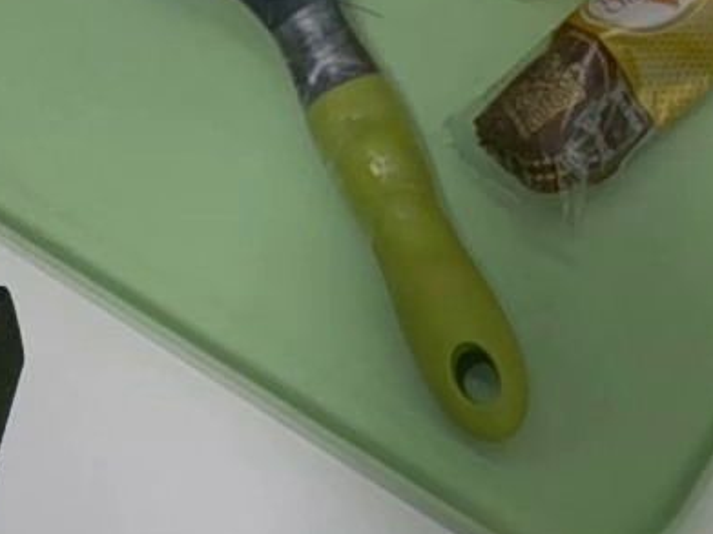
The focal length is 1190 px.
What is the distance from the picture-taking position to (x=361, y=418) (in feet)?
1.13

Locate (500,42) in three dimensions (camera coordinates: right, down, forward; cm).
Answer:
(4.4, -6.8, 37.3)

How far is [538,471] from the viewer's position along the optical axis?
326 millimetres

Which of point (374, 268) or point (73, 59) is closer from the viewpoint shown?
point (374, 268)

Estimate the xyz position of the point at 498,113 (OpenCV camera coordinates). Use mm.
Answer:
(40, -42, 336)

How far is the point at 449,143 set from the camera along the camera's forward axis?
14.41 inches

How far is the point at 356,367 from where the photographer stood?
1.148ft

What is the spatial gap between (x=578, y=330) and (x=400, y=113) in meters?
0.08

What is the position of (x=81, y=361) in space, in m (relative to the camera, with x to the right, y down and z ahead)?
(-0.088, 0.031, 0.377)

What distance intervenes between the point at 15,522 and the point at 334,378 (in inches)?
4.38

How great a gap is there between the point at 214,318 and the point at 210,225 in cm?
3.1

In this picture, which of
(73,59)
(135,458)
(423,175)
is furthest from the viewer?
(73,59)

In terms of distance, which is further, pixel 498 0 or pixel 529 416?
pixel 498 0

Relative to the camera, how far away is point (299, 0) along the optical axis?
0.36 meters

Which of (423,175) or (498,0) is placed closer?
(423,175)

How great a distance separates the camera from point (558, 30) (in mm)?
339

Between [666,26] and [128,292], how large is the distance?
181mm

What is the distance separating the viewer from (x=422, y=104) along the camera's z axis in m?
0.37

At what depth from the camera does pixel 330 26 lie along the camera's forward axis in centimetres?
35.8

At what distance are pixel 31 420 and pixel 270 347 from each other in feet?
0.27

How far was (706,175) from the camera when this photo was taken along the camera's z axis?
0.34 meters

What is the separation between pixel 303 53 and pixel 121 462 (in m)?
0.14

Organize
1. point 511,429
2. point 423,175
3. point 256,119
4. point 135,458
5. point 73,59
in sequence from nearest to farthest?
point 511,429, point 423,175, point 135,458, point 256,119, point 73,59
